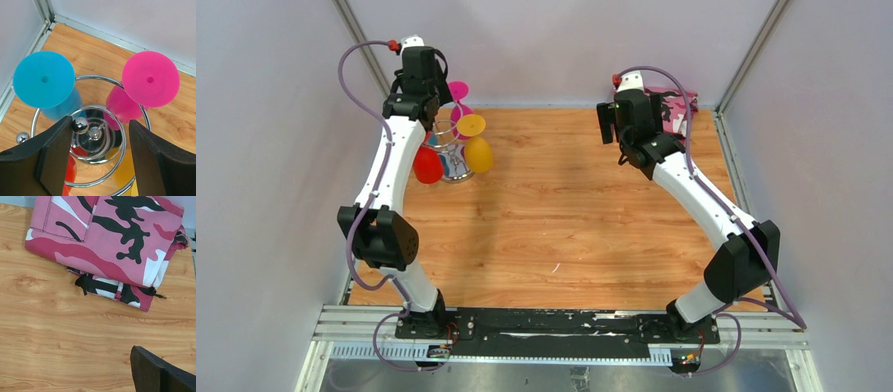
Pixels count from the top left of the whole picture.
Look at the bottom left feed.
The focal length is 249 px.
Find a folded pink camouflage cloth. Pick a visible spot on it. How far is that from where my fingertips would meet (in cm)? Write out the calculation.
Where the fingertips would meet: at (58, 352), depth ≈ 14.9 cm
Folded pink camouflage cloth: at (108, 234), depth ≈ 41.0 cm
Forward = object depth - fingertip depth = 41.0 - 14.9 = 26.1 cm
Right of the fingertips ≈ 7.3 cm
Down from the fingertips ≈ -16.0 cm
Straight-line distance = √(forward² + right² + down²) = √(26.1² + 7.3² + (-16.0)²) = 31.5 cm
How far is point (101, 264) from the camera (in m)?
0.413
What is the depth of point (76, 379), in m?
0.410
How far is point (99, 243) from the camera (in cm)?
41.1
